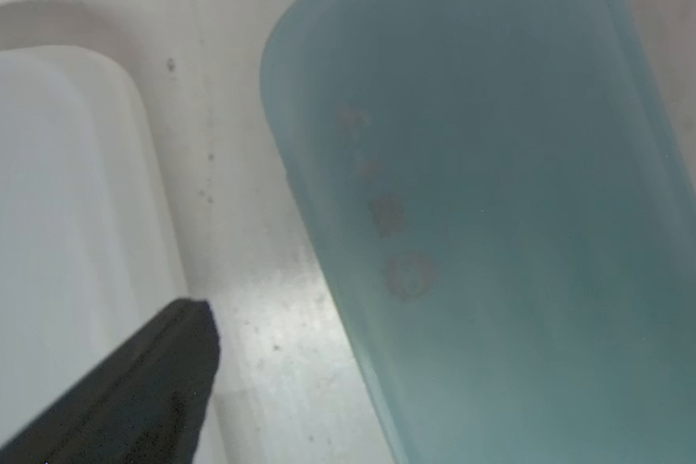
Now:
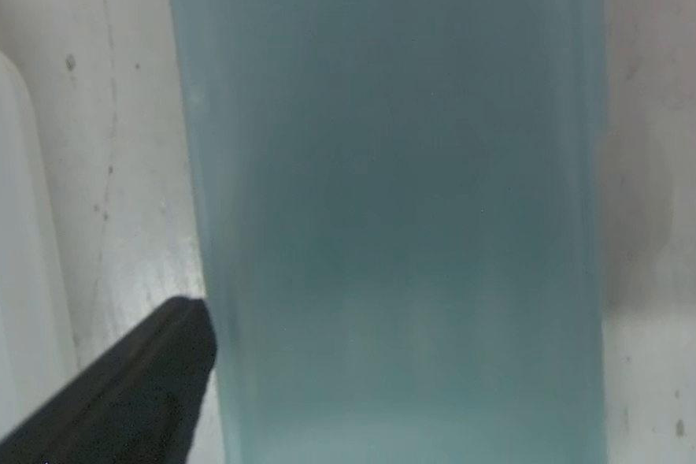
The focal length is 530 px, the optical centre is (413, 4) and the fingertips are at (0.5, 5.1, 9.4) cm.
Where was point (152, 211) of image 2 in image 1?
[248, 192]
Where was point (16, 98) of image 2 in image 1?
[129, 100]
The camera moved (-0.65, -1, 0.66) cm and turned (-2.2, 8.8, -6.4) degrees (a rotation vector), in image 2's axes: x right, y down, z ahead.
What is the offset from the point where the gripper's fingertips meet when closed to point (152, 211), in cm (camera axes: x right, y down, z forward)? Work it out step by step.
Match in image 1: (248, 192)
Lens distortion: small
Without the rotation = (248, 192) rotated by (2.2, -8.8, 6.4) degrees = (136, 156)
Shift in y = 156 - 211 = -55 px
Pixels from centre = 156 - 4 = 152 px
Depth = (focal length × move down - pixels from centre × move ahead) / shift = (530 × (-1) - 152 × 0.66) / (-55) = (-530 - 100.32) / (-55) = -630.32 / (-55) = 11.5 cm
Right of the camera ≈ -5.7 cm
Down from the camera ≈ 4.2 cm
Offset = (right, down, depth) - fingertips = (-5.7, 4.2, 11.5) - (0.5, 5.1, 9.4) = (-6.2, -0.9, 2.1) cm
Would closing now pinch that exact spot? no
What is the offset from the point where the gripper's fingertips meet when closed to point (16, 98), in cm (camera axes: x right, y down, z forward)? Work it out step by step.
Match in image 1: (129, 100)
Lens distortion: small
Without the rotation = (129, 100) rotated by (2.2, -8.8, 6.4) degrees = (7, 48)
Shift in y = 48 - 98 = -50 px
Pixels from centre = 48 - 4 = 44 px
Depth = (focal length × move down - pixels from centre × move ahead) / shift = (530 × (-1) - 44 × 0.66) / (-50) = (-530 - 29.04) / (-50) = -559.04 / (-50) = 11.2 cm
Right of the camera = (x - centre x) × depth / focal length = (16 - 413) × 11.2 / 530 = -8.4 cm
Down from the camera = (y - centre y) × depth / focal length = (98 - 4) × 11.2 / 530 = 2.0 cm
Offset = (right, down, depth) - fingertips = (-8.4, 2.0, 11.2) - (0.5, 5.1, 9.4) = (-8.9, -3.1, 1.8) cm
Would closing now pinch that exact spot? no
